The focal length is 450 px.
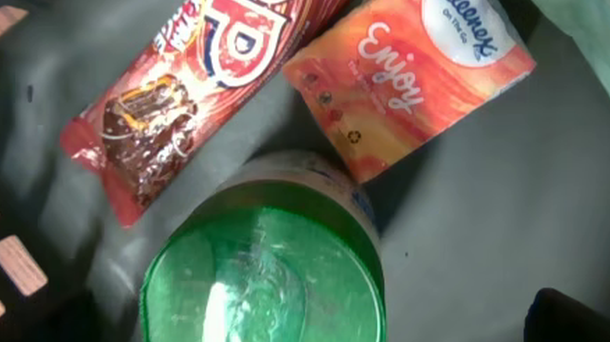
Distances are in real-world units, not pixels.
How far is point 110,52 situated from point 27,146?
0.059 metres

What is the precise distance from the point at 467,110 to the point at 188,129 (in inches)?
4.10

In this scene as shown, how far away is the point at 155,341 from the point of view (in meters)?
0.120

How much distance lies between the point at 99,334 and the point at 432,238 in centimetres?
15.7

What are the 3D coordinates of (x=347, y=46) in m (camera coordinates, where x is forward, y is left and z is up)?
(0.152, -0.014, 0.042)

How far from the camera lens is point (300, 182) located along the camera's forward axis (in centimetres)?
13.0

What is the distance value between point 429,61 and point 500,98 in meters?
0.045

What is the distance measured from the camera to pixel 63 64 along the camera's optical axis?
194 mm

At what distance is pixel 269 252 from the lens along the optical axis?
112 mm

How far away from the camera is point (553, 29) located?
16.9 centimetres

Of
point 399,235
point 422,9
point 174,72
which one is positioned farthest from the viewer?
point 399,235

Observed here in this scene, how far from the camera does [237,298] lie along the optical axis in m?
0.115

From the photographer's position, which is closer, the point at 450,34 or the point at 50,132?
the point at 450,34

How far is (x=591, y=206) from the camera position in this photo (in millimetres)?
181

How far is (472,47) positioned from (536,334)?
9.4cm

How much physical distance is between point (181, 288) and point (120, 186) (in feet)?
0.300

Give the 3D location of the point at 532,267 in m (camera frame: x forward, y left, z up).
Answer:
(0.189, -0.095, -0.040)

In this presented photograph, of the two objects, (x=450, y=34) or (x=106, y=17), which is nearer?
(x=450, y=34)

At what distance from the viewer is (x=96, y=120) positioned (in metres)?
0.184

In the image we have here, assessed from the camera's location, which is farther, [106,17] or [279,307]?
[106,17]

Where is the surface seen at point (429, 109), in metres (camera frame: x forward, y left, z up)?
(0.154, -0.043, 0.021)

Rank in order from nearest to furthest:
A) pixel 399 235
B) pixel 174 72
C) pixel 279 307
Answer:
pixel 279 307
pixel 174 72
pixel 399 235

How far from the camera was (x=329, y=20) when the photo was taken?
0.167 meters
